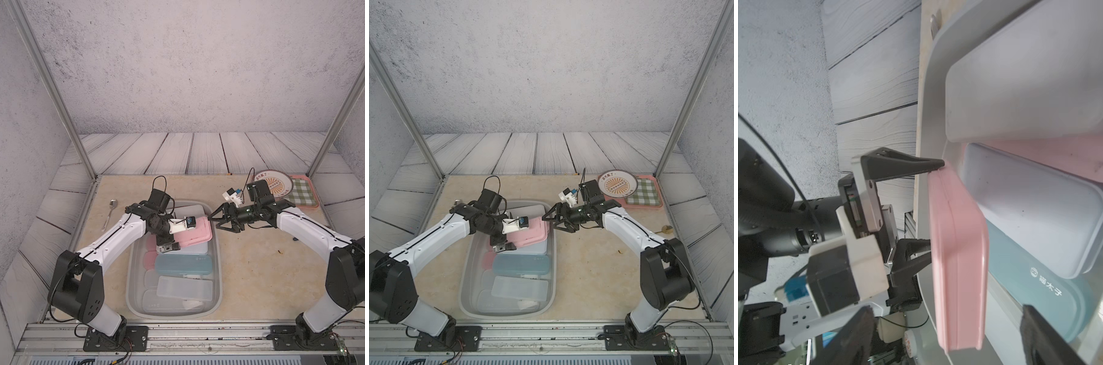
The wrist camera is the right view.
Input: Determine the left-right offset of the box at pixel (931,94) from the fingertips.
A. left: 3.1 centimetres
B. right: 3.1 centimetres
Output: A
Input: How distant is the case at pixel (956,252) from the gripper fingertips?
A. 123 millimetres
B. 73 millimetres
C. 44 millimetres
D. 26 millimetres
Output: D
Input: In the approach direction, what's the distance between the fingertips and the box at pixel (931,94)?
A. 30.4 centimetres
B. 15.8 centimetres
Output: A
